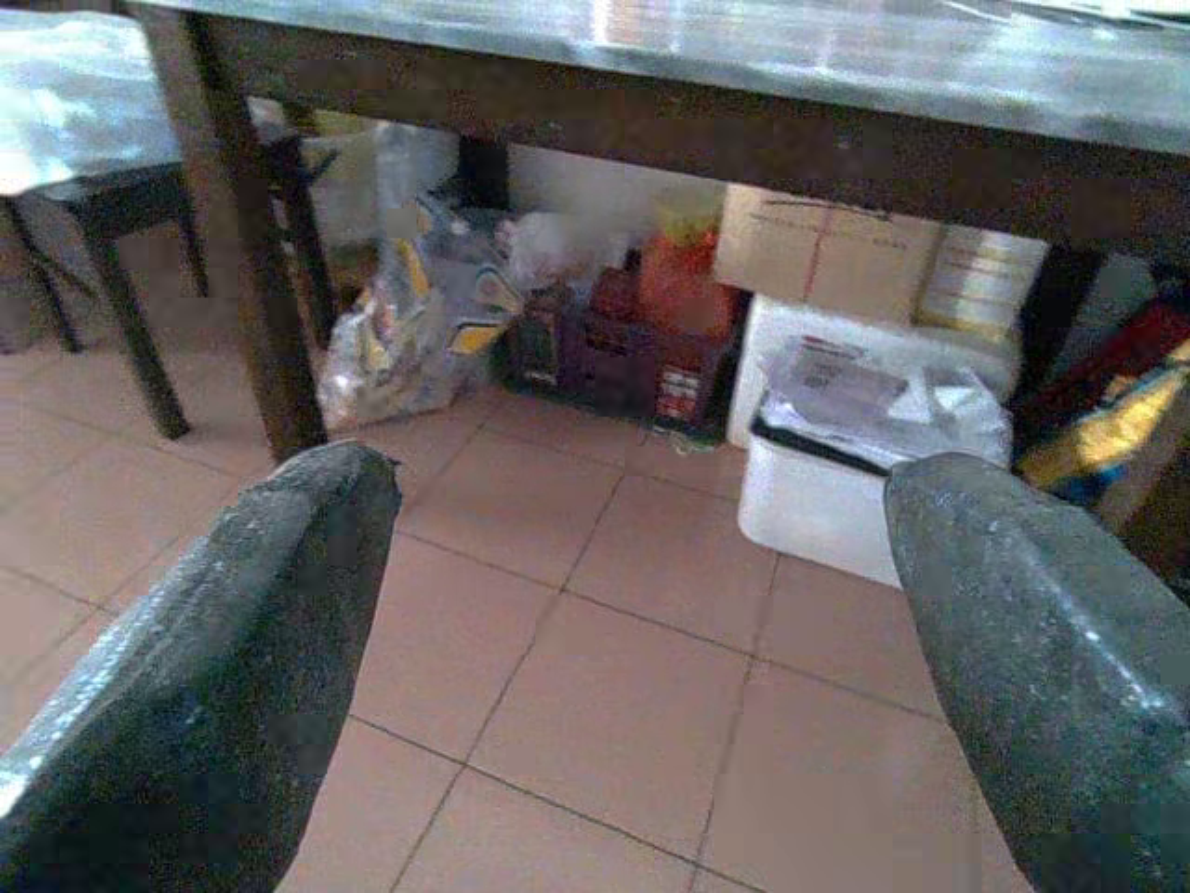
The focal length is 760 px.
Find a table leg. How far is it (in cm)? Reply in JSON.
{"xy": [205, 101], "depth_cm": 79.4}
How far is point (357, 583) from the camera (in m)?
0.09
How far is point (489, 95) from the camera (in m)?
0.67
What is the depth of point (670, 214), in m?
1.22
